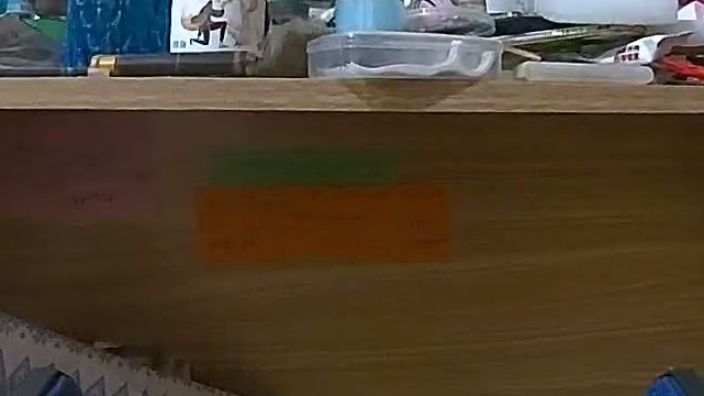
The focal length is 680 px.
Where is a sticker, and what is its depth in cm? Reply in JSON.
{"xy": [398, 219], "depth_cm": 53.8}
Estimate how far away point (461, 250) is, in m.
0.550
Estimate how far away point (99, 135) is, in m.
0.494
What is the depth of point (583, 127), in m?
0.552
